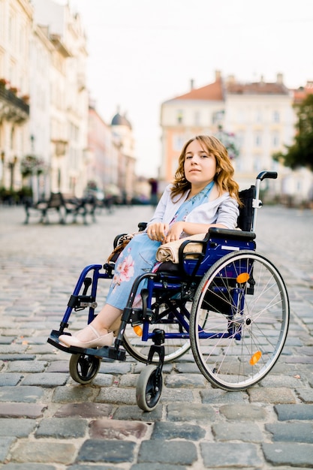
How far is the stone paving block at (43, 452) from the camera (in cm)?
248.4
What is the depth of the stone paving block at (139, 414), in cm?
296.1
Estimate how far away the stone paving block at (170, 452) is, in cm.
251.0
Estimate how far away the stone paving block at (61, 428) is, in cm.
274.2
